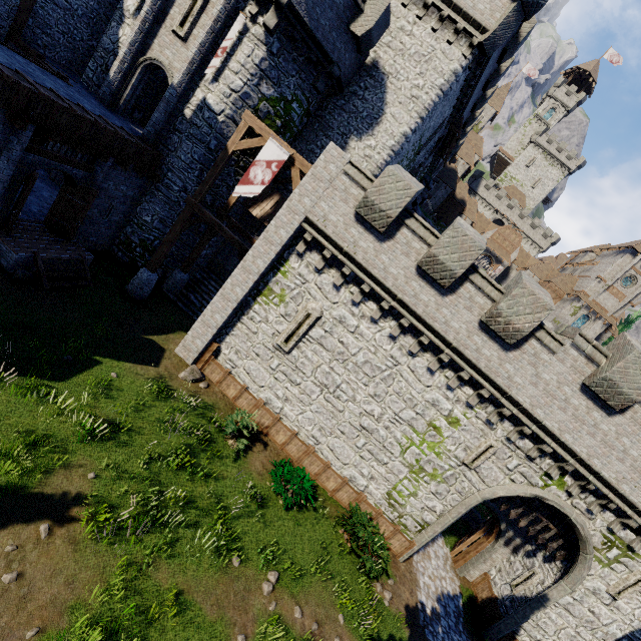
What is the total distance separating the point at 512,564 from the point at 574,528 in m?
4.74

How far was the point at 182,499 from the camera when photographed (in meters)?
9.55

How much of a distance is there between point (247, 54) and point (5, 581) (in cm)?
1880

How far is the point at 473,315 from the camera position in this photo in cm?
1161

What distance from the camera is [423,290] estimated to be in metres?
11.8

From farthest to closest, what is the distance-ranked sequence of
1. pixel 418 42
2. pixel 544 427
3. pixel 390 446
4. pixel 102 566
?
1. pixel 418 42
2. pixel 390 446
3. pixel 544 427
4. pixel 102 566

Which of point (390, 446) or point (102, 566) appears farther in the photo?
point (390, 446)

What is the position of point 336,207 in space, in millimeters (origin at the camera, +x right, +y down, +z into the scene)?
(580, -4213, 11984)

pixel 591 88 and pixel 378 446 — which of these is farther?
pixel 591 88

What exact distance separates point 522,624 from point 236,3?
95.4 ft

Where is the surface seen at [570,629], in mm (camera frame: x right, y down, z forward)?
(10233, 12653, 13125)

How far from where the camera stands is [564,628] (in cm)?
1317

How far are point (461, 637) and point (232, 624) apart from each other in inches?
419

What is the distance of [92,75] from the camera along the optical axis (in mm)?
15789

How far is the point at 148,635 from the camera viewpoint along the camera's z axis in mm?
6785

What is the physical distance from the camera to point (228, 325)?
1412 centimetres

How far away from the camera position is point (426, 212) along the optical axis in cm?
4175

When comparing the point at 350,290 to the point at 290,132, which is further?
the point at 290,132

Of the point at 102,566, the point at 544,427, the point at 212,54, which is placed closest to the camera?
the point at 102,566

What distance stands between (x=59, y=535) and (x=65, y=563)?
23.6 inches

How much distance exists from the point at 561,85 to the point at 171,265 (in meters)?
87.9

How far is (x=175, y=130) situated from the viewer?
15.4 m

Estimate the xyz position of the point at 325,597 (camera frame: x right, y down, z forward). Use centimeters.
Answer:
(14, 884, 1023)
